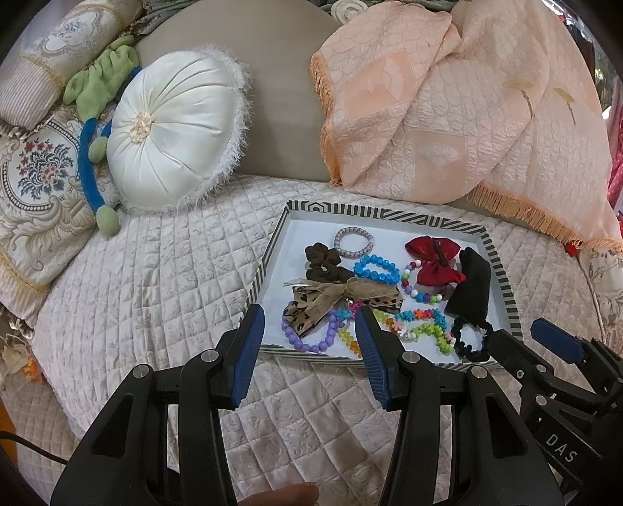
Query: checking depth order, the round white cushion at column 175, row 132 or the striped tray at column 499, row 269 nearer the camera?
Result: The striped tray.
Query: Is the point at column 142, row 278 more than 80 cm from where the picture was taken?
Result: No.
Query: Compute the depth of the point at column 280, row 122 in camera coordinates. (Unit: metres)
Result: Around 0.447 m.
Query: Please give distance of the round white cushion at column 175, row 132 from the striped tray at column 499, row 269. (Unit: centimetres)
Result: Around 57.2 cm.
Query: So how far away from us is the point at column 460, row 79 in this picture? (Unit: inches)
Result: Around 11.1 in.
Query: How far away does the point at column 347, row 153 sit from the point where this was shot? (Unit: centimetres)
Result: Around 41.1 cm.
